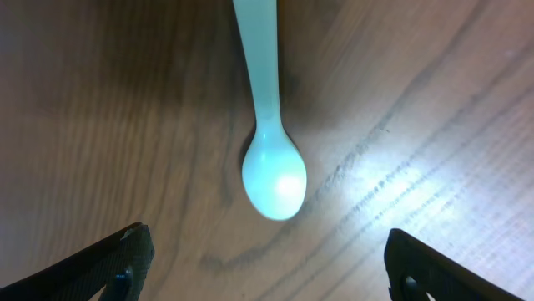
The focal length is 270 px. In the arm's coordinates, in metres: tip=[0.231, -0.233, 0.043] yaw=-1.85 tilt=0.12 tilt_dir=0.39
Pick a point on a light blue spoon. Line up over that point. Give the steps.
Light blue spoon: at (273, 164)
Going straight down, the gripper lands at: (272, 185)
Offset right in the image ≈ 0.001 m
Offset up in the image ≈ 0.013 m
Image right, in the arm's axes = (cos(yaw), sin(yaw)) = (cos(-1.85), sin(-1.85)) = (-0.276, -0.961)
Image up, in the arm's axes = (-sin(yaw), cos(yaw)) = (0.961, -0.276)
Move = offset right · image right + offset up · image up = 0.001 · (-0.276, -0.961) + 0.013 · (0.961, -0.276) = (0.012, -0.005) m
Goal = tip + move = (0.231, -0.233) + (0.012, -0.005) = (0.243, -0.238) m
Distance to move = √(0.012² + (-0.005)²) = 0.013 m
Lined up before the move (within 0.02 m)? 0.013 < 0.02, so yes
